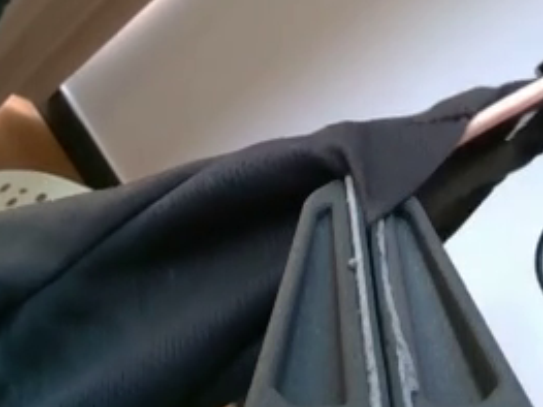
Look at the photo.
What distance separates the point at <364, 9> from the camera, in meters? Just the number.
1.376
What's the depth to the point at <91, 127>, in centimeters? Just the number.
167.5
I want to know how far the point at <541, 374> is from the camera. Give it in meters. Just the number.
1.370
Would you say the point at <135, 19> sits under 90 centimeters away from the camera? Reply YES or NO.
NO
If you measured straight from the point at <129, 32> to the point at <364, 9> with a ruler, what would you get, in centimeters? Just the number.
55.6
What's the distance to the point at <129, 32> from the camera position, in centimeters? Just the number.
157.9
